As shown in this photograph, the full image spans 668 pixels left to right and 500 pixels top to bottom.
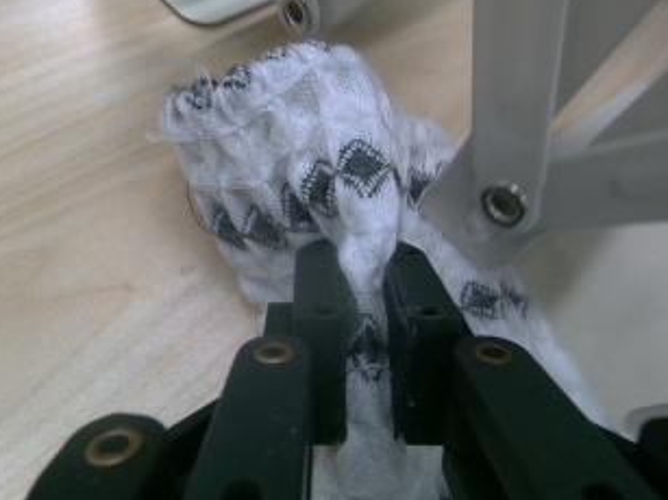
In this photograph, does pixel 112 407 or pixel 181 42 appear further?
pixel 181 42

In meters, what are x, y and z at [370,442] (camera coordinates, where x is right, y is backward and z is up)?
(0.006, -0.084, -0.034)

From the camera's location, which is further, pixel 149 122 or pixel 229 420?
pixel 149 122

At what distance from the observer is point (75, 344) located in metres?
0.11

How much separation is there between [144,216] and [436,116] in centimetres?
10.4

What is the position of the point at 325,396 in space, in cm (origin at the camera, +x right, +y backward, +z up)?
(-0.1, -7.4, -2.3)

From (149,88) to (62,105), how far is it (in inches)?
1.02

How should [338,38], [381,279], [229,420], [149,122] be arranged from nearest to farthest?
1. [229,420]
2. [381,279]
3. [149,122]
4. [338,38]

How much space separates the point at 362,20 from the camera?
18.4 cm

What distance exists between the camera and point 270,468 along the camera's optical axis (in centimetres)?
5.1

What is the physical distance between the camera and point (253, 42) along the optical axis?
0.543ft

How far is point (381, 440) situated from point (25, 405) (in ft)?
0.25

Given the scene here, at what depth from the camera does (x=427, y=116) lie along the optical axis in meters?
0.17

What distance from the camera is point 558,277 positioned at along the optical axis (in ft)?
0.48

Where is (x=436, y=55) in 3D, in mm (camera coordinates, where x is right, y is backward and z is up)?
(39, -183, 75)

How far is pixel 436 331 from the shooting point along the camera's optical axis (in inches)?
2.92

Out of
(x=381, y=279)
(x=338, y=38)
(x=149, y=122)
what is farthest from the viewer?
(x=338, y=38)

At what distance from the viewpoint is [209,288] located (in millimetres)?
119

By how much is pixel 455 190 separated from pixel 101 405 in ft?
0.29

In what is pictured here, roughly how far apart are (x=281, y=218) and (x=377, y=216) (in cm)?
1.9

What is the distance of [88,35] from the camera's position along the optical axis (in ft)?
0.49

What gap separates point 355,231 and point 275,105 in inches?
1.11

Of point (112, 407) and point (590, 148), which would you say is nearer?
point (590, 148)
